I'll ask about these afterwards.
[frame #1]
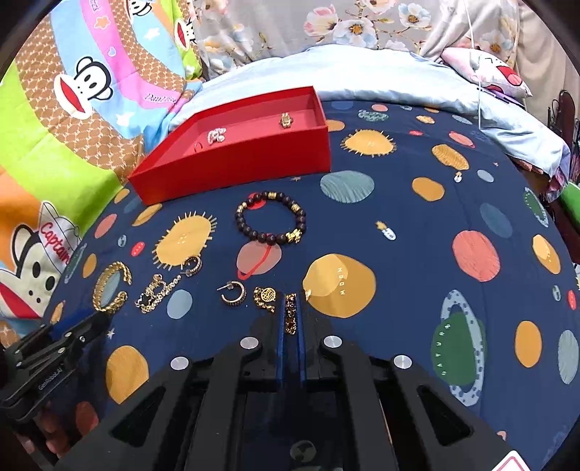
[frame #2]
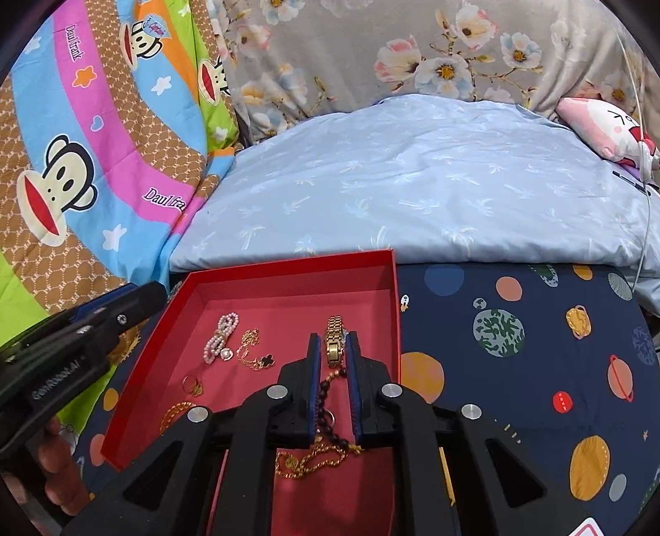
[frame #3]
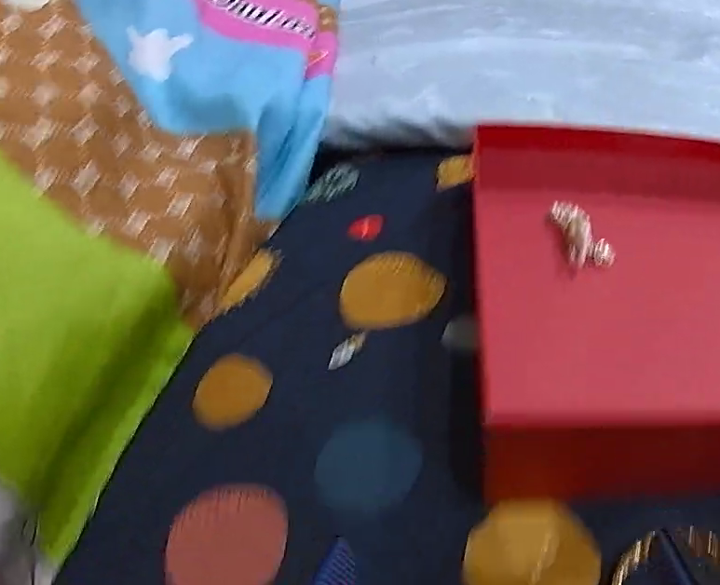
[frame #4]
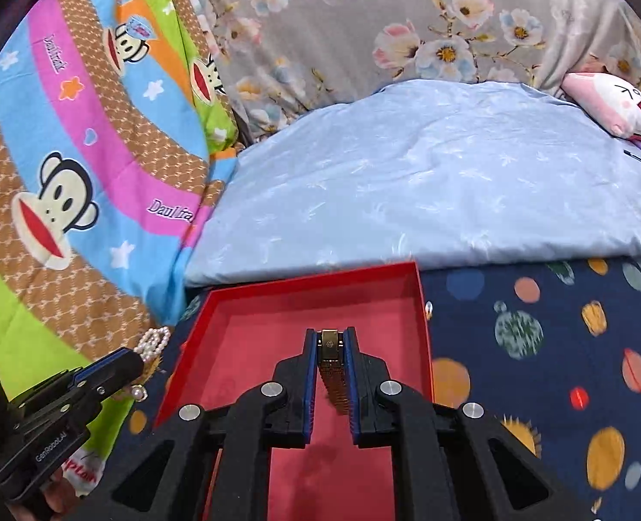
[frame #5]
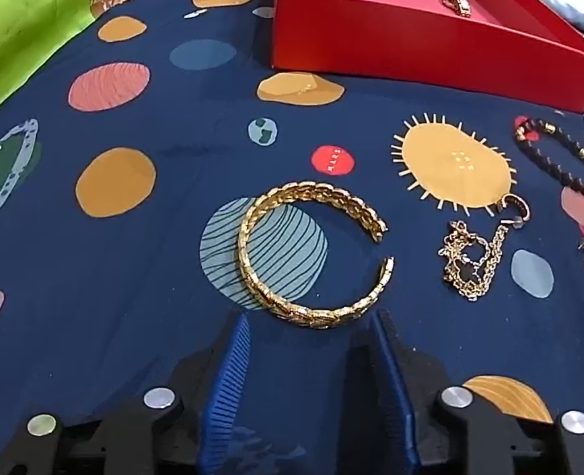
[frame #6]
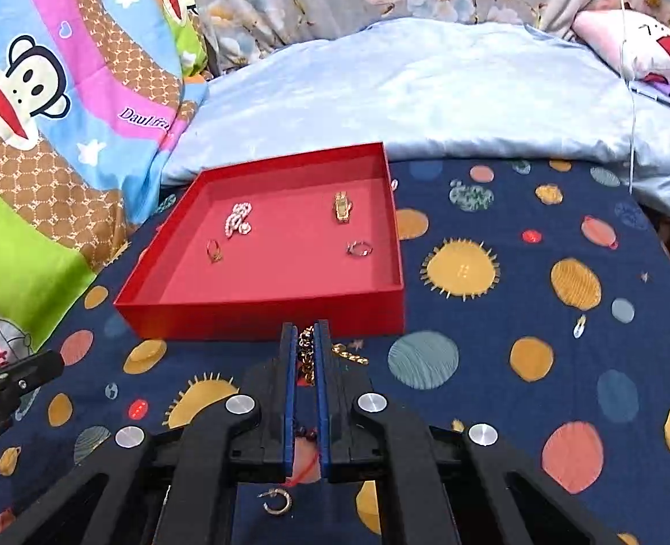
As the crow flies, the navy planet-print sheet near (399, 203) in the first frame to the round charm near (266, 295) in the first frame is 13.4 cm.
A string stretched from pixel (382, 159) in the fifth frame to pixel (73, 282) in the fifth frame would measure 14.3 cm.
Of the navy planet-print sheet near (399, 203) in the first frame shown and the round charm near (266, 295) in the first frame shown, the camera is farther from the navy planet-print sheet.
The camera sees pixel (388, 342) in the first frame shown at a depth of 11.1 cm.
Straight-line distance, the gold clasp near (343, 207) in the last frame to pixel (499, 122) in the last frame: 27.1 cm.
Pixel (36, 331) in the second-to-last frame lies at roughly 11.7 cm from the camera.
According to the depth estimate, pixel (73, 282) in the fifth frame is 13.1 cm from the camera.
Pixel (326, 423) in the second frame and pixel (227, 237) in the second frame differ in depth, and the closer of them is pixel (326, 423) in the second frame.
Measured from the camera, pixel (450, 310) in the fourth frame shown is 23.7 cm away.
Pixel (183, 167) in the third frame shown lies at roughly 34.8 cm from the camera.
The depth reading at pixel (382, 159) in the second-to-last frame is 18.6 cm.
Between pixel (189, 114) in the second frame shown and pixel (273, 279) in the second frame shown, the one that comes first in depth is pixel (273, 279) in the second frame shown.
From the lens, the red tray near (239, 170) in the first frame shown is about 21.7 cm away.
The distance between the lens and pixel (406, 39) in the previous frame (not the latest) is 20.5 cm.
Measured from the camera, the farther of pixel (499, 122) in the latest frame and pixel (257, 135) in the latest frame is pixel (257, 135) in the latest frame.
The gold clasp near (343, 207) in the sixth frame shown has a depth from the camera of 38.0 cm.
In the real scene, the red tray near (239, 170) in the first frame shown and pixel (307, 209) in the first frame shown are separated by 8.4 cm, point to point.
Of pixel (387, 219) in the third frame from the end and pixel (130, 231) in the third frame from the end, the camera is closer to pixel (387, 219) in the third frame from the end.
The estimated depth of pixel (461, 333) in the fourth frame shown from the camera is 21.5 cm.
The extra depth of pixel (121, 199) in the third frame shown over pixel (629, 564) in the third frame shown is 13.9 cm.
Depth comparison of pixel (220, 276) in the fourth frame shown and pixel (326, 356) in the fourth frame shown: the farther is pixel (220, 276) in the fourth frame shown.
